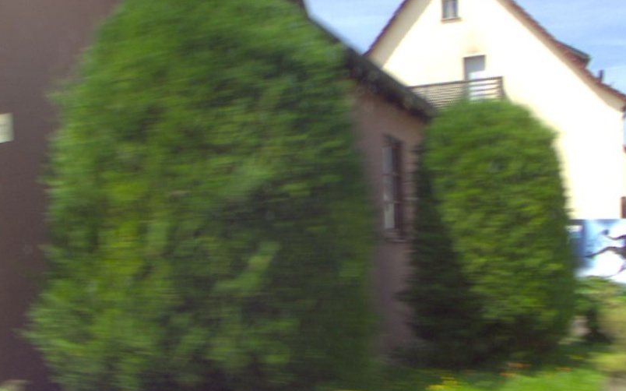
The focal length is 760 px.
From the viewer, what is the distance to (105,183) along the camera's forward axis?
4.22 meters

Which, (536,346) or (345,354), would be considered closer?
(345,354)

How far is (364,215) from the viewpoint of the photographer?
475cm

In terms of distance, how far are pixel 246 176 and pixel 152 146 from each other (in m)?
0.55

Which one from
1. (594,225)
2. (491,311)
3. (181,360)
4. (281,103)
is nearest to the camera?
(181,360)

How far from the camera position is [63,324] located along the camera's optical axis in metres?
4.30

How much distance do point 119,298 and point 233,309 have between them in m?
0.65

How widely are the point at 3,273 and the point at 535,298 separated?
17.2 feet

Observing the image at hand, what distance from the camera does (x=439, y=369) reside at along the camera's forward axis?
880 centimetres

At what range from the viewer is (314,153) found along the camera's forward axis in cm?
438

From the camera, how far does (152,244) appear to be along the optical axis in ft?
13.5

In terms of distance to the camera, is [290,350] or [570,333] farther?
[570,333]

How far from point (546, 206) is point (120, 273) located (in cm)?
526

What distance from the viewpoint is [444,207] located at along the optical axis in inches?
327

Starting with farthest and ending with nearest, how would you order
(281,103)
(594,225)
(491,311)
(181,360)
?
(594,225), (491,311), (281,103), (181,360)

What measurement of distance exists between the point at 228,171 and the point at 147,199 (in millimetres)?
464

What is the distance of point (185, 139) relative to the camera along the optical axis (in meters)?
4.18

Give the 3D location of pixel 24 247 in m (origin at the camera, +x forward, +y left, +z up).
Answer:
(5.57, 2.19, -0.36)

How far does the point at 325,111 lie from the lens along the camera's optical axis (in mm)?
4564

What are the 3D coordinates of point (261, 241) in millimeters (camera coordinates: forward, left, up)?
(4121, 283, -240)

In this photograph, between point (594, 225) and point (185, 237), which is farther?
point (594, 225)

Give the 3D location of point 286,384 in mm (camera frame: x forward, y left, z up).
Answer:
(4129, 148, -989)

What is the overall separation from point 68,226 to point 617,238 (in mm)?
22294
